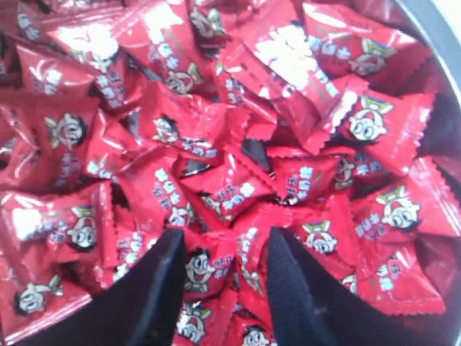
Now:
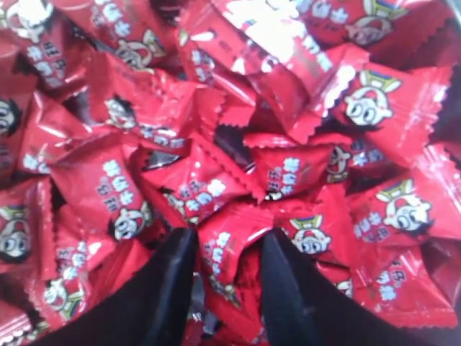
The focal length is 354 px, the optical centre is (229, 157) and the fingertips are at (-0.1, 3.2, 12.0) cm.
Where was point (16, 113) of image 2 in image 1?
[83, 128]
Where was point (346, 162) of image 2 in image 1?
[351, 171]
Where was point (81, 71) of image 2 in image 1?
[136, 95]
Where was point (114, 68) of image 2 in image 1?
[163, 94]
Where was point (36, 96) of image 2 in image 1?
[100, 115]
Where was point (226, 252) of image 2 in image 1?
[253, 244]
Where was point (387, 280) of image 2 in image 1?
[386, 273]
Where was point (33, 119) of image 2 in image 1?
[96, 133]
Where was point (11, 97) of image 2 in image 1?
[79, 115]
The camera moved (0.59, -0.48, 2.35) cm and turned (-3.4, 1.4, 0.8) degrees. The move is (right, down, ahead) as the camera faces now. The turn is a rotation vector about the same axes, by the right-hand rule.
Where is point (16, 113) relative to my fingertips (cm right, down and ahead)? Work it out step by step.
Match in image 1: (83, 128)
Lens distortion: small
With the camera's turn undone = (83, 128) rotated by (3.4, -1.4, -0.8) degrees = (71, 108)
Shift in x = 71 - 16 = 55 px
Pixels from centre = 71 - 229 = -158 px
Depth = (focal length * move right - pixels from centre * move ahead) / shift = (354 * 0.59 - (-158) * 2.35) / 55 = (208.86 - (-371.3)) / 55 = 580.16 / 55 = 10.5 cm
Right of the camera = (x - centre x) * depth / focal length = (16 - 229) * 10.5 / 354 = -6.3 cm
Down from the camera = (y - centre y) * depth / focal length = (113 - 157) * 10.5 / 354 = -1.3 cm
From the fingertips = (right, down, depth) - fingertips = (-6.3, -1.3, 10.5) - (-0.1, 3.2, 12.0) = (-6.2, -4.5, -1.5) cm
Would closing now pinch that exact spot? no
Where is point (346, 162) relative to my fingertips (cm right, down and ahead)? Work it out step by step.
Match in image 1: (351, 171)
Lens distortion: small
With the camera's turn undone = (351, 171) rotated by (3.4, -1.4, -0.8) degrees = (341, 148)
Shift in y = 148 - 162 = -14 px
Pixels from centre = 148 - 157 = -9 px
Depth = (focal length * move down - pixels from centre * move ahead) / shift = (354 * (-0.48) - (-9) * 2.35) / (-14) = (-169.92 - (-21.15)) / (-14) = -148.77 / (-14) = 10.6 cm
Right of the camera = (x - centre x) * depth / focal length = (346 - 229) * 10.6 / 354 = 3.5 cm
Down from the camera = (y - centre y) * depth / focal length = (162 - 157) * 10.6 / 354 = 0.1 cm
From the fingertips = (right, down, depth) - fingertips = (3.5, 0.1, 10.6) - (-0.1, 3.2, 12.0) = (3.6, -3.1, -1.4) cm
Would closing now pinch that exact spot? no
